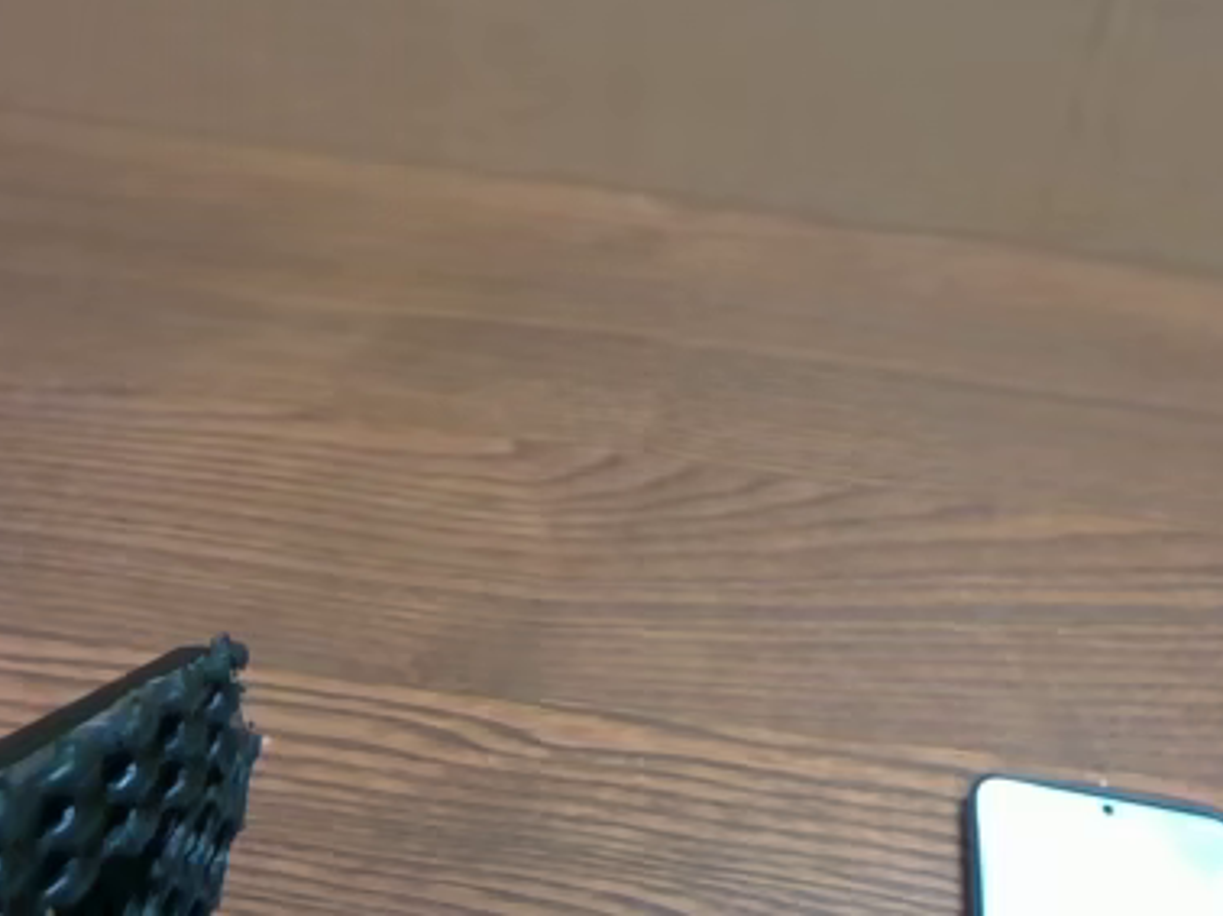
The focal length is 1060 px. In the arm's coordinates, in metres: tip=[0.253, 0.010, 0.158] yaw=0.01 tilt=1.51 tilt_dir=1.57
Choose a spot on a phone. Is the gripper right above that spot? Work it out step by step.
Phone: pixel (1082, 849)
Going straight down, the gripper lands: below the picture
Offset right in the picture ~ 0.111 m
Offset up in the picture ~ 0.105 m
Picture right, in the arm's axes = (cos(yaw), sin(yaw)) = (cos(0.01), sin(0.01)) = (1.000, 0.010)
Picture up, in the arm's axes = (-sin(yaw), cos(yaw)) = (-0.010, 1.000)
Move = offset right * picture right + offset up * picture up = 0.111 * (1.000, 0.010) + 0.105 * (-0.010, 1.000) = (0.110, 0.106) m
Target = tip + move = (0.253, 0.010) + (0.110, 0.106) = (0.363, 0.116) m
Length of the move = sqrt(0.110**2 + 0.106**2) = 0.153 m
Lined up (within 0.02 m)? 0.153 >= 0.02, so no
